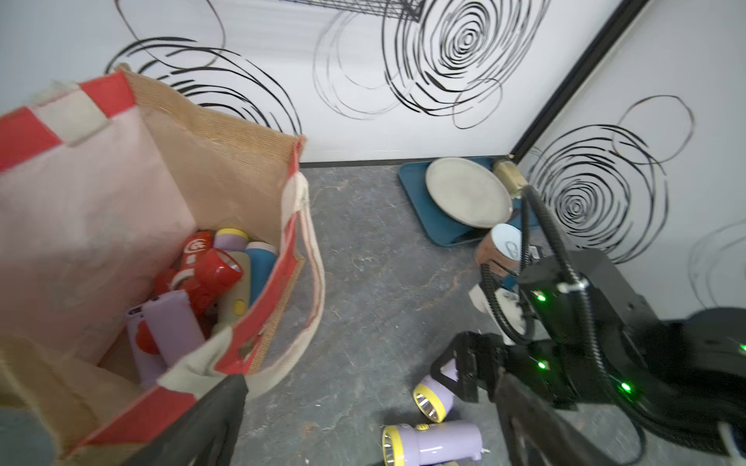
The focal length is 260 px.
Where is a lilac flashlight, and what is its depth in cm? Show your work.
Location: (444, 442)
Opposite edges: (382, 447), (482, 440)
Apparent size = √((482 - 382)² + (447 - 440)²) = 100 px
Physical size ≈ 12.4 cm
Depth = focal length × physical size / apparent size = 260 × 12.4 / 100 = 32.2 cm
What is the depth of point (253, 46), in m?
0.41
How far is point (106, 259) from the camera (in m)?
0.29
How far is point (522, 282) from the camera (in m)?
0.24
